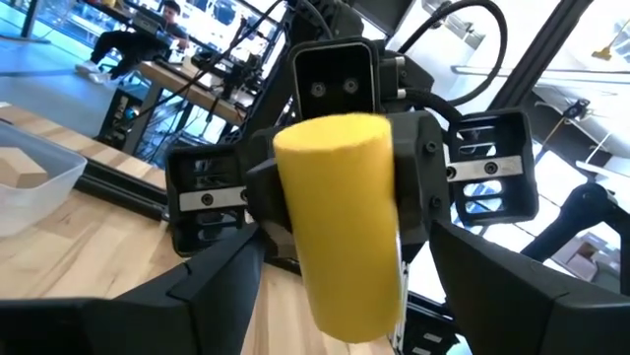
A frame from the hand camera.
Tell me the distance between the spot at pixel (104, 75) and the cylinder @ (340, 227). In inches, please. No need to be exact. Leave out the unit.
168
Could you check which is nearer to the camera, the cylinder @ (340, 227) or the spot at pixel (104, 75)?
cylinder @ (340, 227)
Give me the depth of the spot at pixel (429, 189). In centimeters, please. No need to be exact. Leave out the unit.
14
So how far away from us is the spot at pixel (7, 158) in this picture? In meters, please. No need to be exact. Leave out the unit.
0.38
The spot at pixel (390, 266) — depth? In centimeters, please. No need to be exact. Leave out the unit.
9
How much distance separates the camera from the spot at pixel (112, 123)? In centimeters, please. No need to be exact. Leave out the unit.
223
